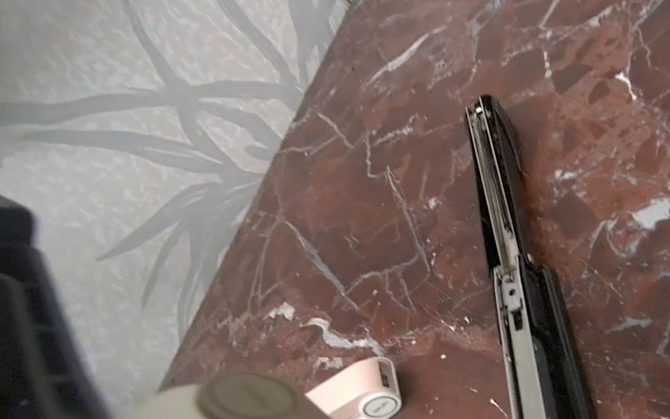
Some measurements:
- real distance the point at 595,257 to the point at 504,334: 66 mm.
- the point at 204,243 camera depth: 726 mm.
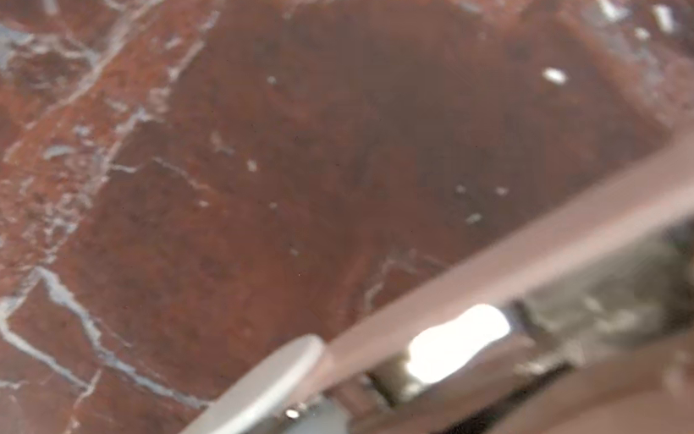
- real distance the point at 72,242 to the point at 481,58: 86 mm.
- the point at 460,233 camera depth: 122 mm.
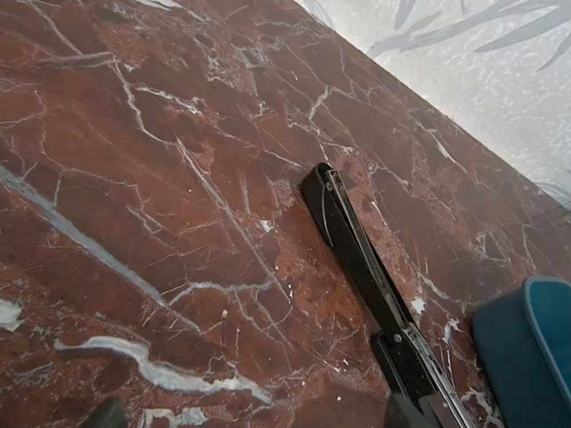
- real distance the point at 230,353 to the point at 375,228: 208 mm.
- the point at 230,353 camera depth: 236 mm.
